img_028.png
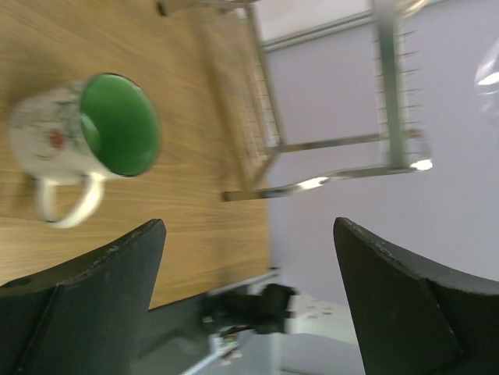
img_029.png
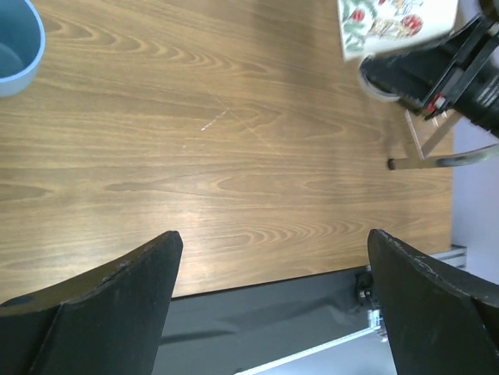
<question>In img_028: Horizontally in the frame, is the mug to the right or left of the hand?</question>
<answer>left</answer>
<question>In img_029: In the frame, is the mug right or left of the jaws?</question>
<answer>right</answer>
